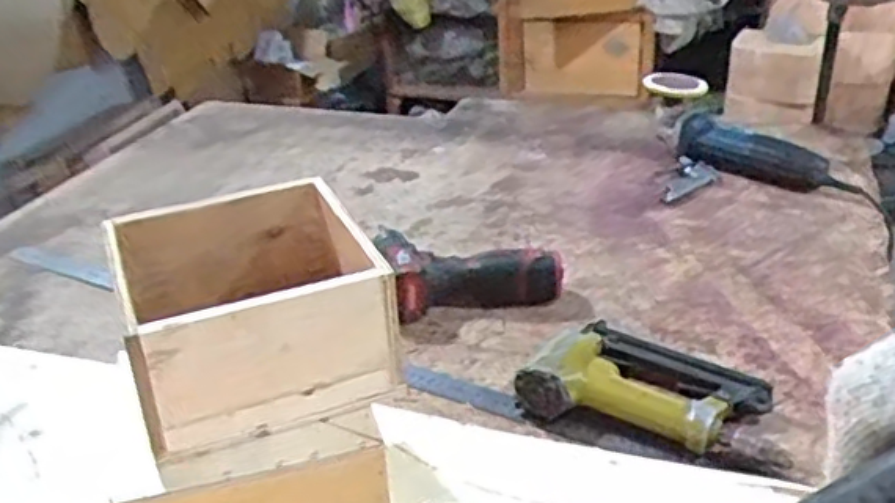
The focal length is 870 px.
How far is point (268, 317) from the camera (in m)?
0.565
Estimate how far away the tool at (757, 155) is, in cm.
116.7
